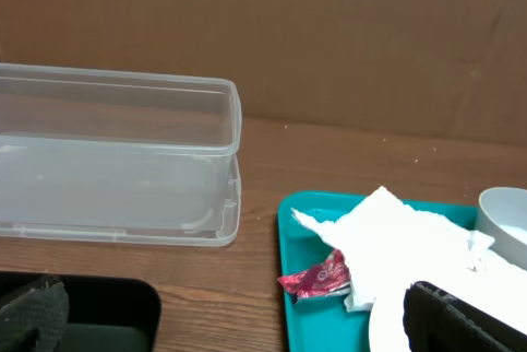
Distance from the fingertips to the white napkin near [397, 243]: 284 mm.
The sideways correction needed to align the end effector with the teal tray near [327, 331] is 68 mm to the right.
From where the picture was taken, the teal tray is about 269 mm away.
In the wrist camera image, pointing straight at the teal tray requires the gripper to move down.
